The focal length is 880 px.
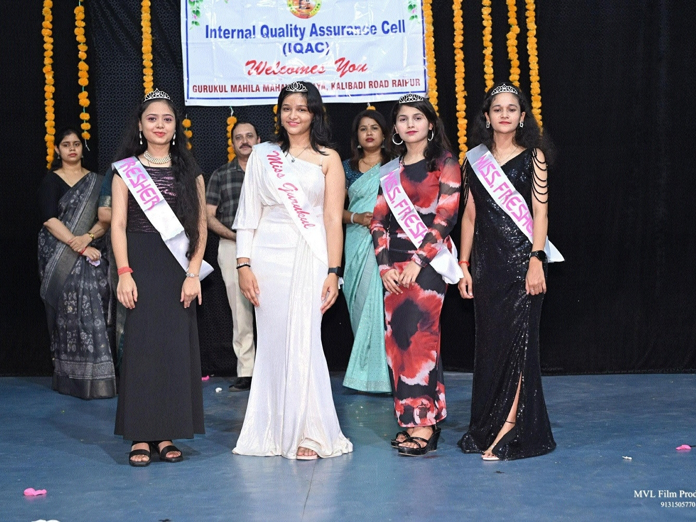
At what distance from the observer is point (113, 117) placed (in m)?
5.42

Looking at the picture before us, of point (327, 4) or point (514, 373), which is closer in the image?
point (514, 373)

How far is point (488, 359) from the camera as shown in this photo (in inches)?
138

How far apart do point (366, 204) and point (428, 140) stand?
1.30m

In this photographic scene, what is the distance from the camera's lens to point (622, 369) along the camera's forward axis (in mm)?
5414

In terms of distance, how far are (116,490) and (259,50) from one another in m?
3.06

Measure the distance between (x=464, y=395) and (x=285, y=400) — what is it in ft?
5.24

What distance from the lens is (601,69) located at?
5.36m

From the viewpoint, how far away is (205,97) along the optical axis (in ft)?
17.6

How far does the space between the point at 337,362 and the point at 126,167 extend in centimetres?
255

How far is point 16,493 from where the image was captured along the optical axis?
120 inches

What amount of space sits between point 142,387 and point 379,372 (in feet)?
5.70

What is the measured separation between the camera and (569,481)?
10.0 ft

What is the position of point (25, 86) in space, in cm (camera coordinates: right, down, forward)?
(-203, -110, 559)

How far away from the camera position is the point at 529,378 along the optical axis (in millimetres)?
3448

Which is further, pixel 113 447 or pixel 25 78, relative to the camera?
pixel 25 78

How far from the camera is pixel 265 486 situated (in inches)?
121

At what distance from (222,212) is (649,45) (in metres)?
2.76

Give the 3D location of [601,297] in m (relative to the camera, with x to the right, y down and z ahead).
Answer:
(1.55, 0.22, 5.41)

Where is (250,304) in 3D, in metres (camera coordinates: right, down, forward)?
(-0.57, 0.26, 5.19)

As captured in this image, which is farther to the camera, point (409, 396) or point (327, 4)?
point (327, 4)
